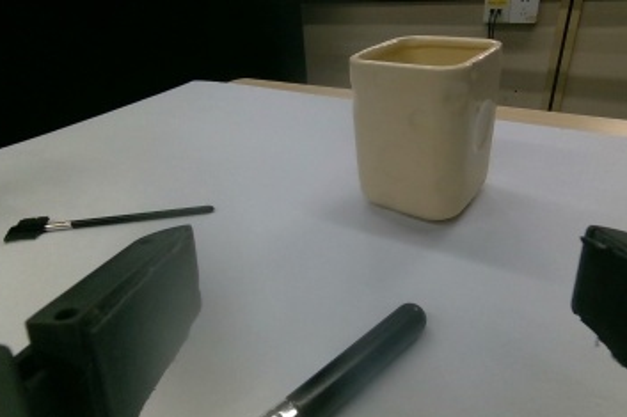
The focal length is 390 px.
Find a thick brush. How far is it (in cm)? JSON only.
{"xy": [347, 368], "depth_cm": 17.0}
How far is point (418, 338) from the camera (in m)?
0.20
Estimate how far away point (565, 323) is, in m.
0.19
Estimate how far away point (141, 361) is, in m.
0.07
